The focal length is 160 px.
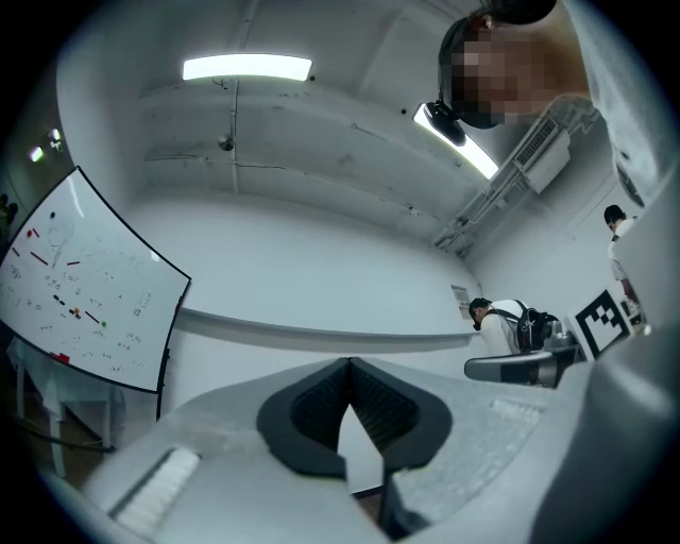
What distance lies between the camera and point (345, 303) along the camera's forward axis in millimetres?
1361

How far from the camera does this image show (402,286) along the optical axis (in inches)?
66.85

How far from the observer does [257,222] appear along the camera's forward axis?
61.13 inches

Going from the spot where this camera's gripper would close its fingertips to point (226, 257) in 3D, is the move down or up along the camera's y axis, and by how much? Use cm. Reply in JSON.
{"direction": "up", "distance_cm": 20.1}

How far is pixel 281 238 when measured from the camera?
1.530 metres

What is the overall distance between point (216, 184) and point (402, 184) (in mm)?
2453

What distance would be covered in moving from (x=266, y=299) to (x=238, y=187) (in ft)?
5.150

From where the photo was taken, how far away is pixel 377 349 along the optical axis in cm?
137.7

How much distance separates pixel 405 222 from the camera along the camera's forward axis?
81.10 inches

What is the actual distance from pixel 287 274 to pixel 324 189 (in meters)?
1.169

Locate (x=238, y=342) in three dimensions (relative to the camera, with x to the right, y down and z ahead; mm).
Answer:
(-806, 523, 1043)

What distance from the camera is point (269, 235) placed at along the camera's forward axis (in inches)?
59.26

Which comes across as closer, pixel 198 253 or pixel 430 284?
pixel 198 253

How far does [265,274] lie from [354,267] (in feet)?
2.795

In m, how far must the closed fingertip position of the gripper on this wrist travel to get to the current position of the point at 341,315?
1.215

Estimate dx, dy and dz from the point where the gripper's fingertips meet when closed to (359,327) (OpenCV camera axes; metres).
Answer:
(0.120, 0.386, 1.167)

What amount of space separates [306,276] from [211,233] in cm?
106.7

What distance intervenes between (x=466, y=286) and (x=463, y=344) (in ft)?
3.147

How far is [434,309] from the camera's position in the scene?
1.668 m

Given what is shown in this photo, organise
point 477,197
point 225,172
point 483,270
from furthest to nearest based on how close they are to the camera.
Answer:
1. point 483,270
2. point 477,197
3. point 225,172

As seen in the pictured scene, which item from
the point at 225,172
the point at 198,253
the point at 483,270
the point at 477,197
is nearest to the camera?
the point at 198,253

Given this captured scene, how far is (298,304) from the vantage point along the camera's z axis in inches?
48.05

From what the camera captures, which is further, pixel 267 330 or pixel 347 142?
pixel 347 142

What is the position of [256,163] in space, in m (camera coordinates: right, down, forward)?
(-0.953, -1.216, 1.413)

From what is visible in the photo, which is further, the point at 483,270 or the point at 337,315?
the point at 483,270

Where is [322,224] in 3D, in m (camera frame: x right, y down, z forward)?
(-0.256, -0.592, 1.845)

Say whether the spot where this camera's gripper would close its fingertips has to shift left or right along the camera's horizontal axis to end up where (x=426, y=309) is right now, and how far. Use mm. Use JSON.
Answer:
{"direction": "right", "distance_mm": 896}
